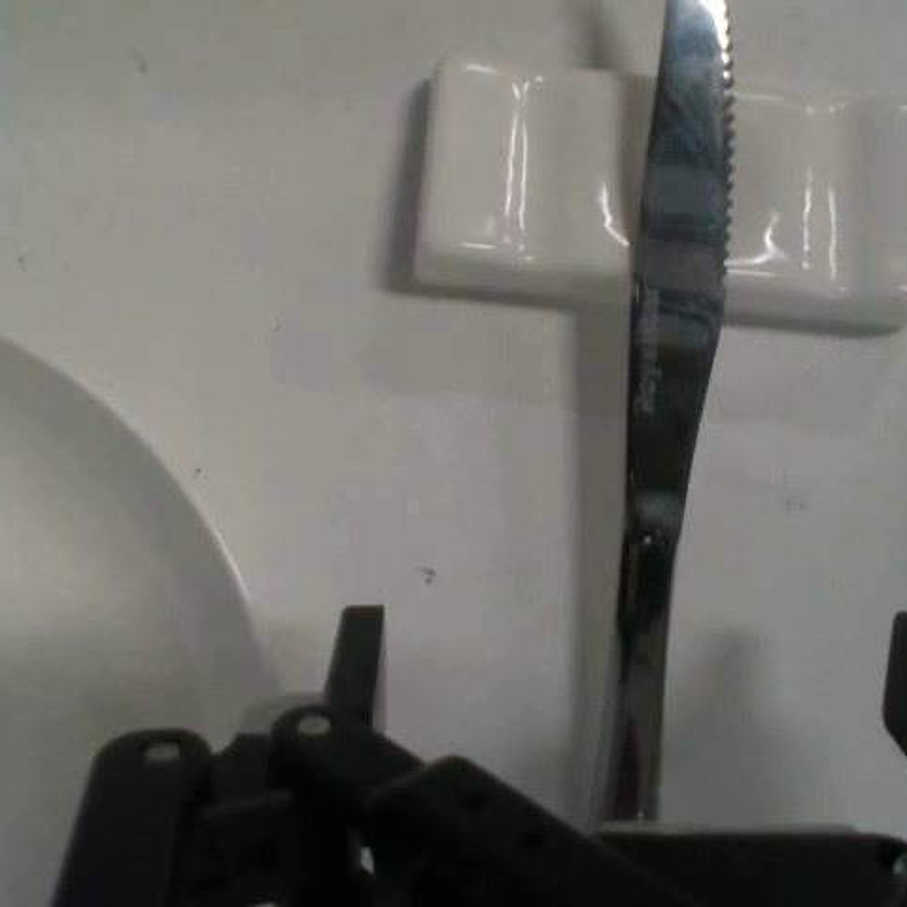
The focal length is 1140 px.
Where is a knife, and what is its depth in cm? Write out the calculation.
Position in the image: (666, 435)
Opposite edges: (628, 407), (701, 411)
Span in the image = sqrt((701 - 628)^2 + (411 - 407)^2) = 73 px
True span ≈ 1.4 cm
Depth = focal length * true span / span in the image = 1140 * 1.4 / 73 = 21.9 cm
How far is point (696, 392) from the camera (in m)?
0.220
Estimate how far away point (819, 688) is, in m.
0.226
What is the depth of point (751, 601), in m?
0.226
